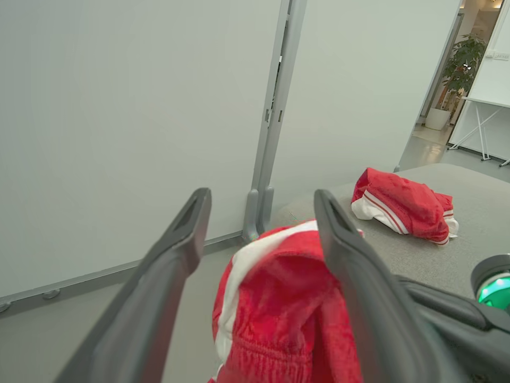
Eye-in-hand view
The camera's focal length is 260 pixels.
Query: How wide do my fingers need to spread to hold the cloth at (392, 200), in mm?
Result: 96 mm
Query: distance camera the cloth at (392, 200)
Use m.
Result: 0.475 m
